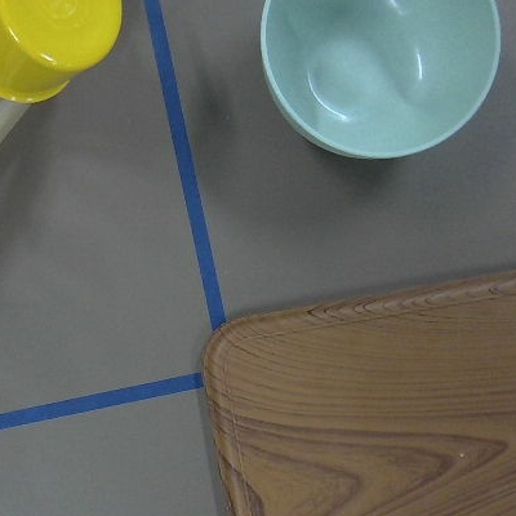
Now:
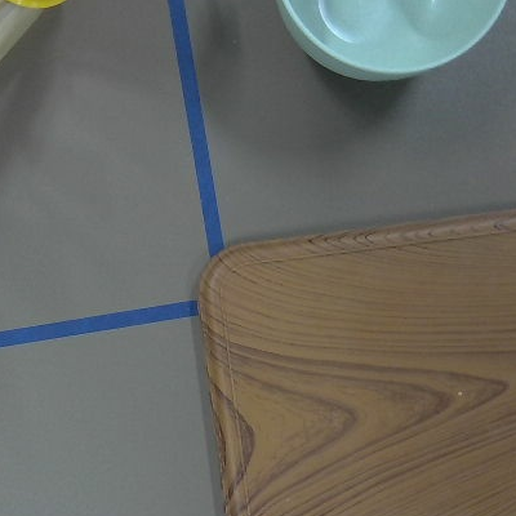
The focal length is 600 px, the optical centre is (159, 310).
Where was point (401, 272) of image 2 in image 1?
[400, 340]
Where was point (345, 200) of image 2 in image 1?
[342, 269]
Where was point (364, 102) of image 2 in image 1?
[357, 172]
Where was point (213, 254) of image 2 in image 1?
[215, 328]
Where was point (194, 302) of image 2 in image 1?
[198, 374]
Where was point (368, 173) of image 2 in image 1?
[363, 242]
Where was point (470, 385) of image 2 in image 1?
[471, 446]
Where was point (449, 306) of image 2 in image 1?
[448, 370]
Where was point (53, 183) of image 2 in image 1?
[55, 265]
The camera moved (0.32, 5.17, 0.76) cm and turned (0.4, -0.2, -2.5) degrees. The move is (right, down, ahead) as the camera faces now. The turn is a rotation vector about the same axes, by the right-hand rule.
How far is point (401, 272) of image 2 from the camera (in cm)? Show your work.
Same point in image 1: (400, 340)
Lens distortion: small
With the camera's turn undone = (400, 340) rotated by (-0.4, 0.2, 2.5) degrees = (401, 355)
Disparity in y = 355 - 272 = 83 px
Pixels from centre = 355 - 310 = 45 px
Depth = (focal length * move down - pixels from centre * move ahead) / disparity = (600 * 5.17 - 45 * 0.76) / 83 = (3102 - 34.2) / 83 = 3067.8 / 83 = 37.0 cm
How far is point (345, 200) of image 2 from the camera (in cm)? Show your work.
Same point in image 1: (342, 269)
Lens distortion: small
With the camera's turn undone = (342, 269) rotated by (-0.4, 0.2, 2.5) degrees = (346, 281)
Disparity in y = 281 - 200 = 81 px
Pixels from centre = 281 - 310 = -29 px
Depth = (focal length * move down - pixels from centre * move ahead) / disparity = (600 * 5.17 - (-29) * 0.76) / 81 = (3102 - (-22.04)) / 81 = 3124.04 / 81 = 38.6 cm
